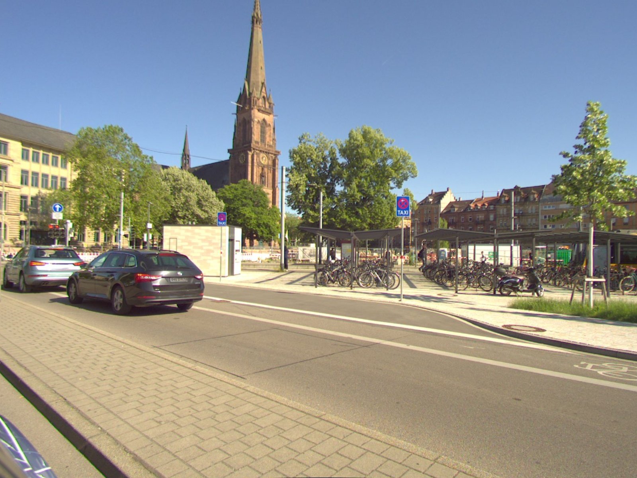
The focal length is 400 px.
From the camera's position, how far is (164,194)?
6698cm

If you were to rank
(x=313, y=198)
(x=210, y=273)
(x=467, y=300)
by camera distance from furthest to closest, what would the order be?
1. (x=313, y=198)
2. (x=210, y=273)
3. (x=467, y=300)

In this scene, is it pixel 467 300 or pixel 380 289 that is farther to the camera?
pixel 380 289

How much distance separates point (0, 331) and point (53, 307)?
3991 mm

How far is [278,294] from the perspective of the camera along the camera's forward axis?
46.2ft

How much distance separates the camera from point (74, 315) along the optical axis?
8.86 metres

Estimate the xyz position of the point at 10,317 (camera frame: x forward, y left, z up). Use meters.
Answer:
(7.83, 5.98, -1.49)

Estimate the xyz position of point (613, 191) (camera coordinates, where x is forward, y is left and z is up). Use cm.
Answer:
(1085, -817, 128)

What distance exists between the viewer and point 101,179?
198ft

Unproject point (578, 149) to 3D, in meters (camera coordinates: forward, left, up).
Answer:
(11.62, -7.71, 2.58)

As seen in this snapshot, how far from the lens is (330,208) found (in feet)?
192

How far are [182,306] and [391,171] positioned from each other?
50.4m

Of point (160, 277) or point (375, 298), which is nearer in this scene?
point (160, 277)

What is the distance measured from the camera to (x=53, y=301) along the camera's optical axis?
1146 centimetres

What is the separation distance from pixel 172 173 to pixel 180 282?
69418mm

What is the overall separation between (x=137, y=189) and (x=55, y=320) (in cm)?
6705

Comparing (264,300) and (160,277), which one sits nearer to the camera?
(160,277)

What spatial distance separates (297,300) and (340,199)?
4593 centimetres

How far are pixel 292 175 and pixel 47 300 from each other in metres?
52.3

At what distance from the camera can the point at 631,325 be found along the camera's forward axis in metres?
8.73

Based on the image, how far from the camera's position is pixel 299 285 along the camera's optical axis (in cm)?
1868

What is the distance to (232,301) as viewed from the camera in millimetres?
12620

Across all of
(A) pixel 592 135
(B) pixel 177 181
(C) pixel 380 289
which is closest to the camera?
(A) pixel 592 135
